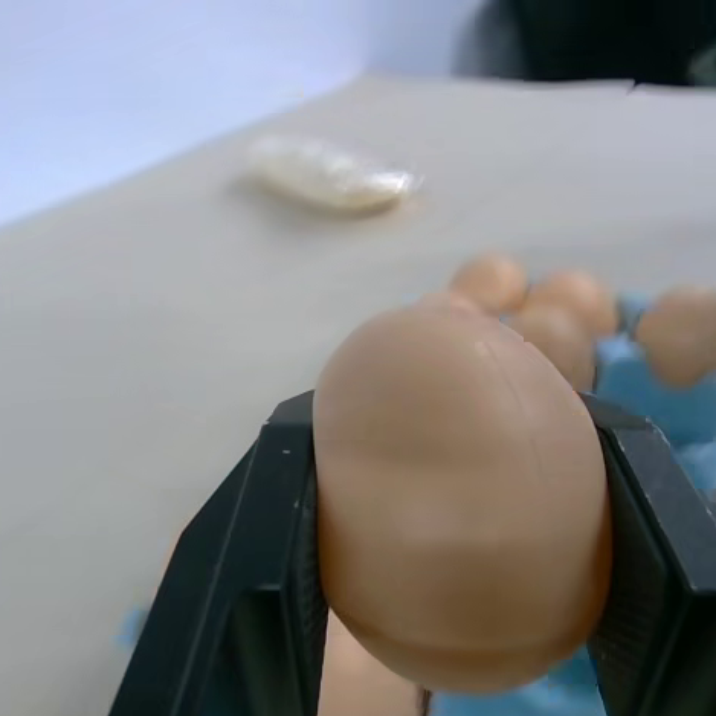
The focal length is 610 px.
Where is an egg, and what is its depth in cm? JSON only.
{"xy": [464, 530], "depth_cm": 6.5}
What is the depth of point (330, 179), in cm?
47.2
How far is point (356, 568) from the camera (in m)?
0.069
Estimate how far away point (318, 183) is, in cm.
48.0
